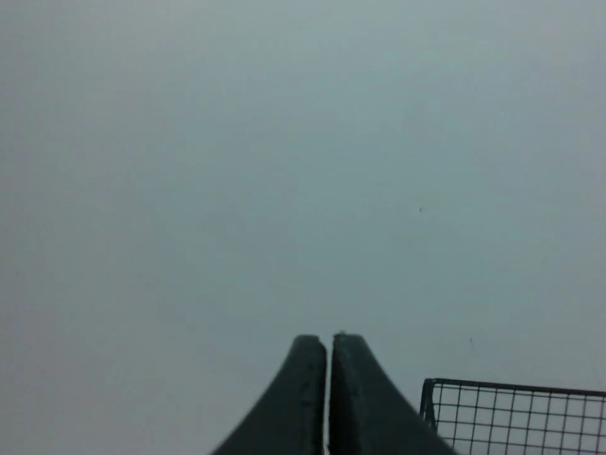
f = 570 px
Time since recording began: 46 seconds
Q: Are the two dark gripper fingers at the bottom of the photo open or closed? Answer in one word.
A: Closed
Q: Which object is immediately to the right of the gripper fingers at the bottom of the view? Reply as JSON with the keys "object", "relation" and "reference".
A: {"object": "black wire grid", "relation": "right of", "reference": "gripper fingers"}
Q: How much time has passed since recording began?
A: 46 seconds have passed since recording began.
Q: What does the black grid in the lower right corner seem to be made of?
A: It seems to be made of metal wire.
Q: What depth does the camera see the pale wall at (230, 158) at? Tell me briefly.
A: Estimated at 20.6 inches.
